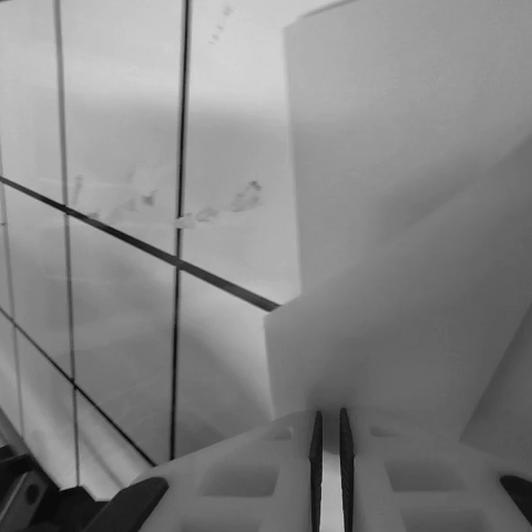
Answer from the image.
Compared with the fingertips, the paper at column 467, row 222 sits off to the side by 0.026m right.
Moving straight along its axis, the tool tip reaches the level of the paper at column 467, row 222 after 0.013m.
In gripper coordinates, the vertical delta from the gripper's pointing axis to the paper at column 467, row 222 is 0.043m up.
